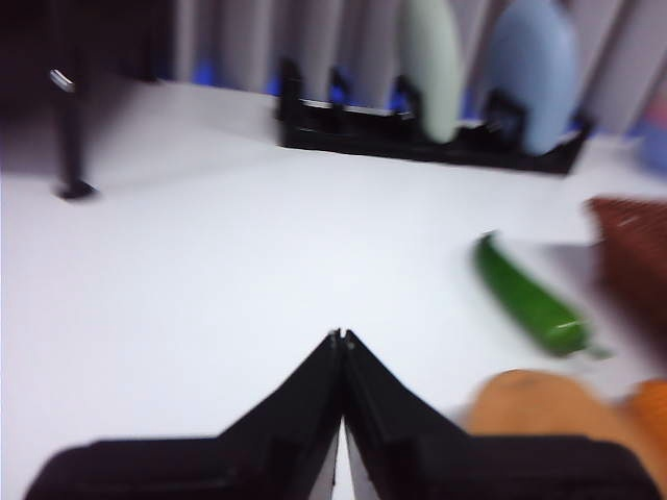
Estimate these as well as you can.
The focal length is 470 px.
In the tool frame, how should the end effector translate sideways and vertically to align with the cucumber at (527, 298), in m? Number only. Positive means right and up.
0.133, -0.079
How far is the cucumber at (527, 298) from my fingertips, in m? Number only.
0.246
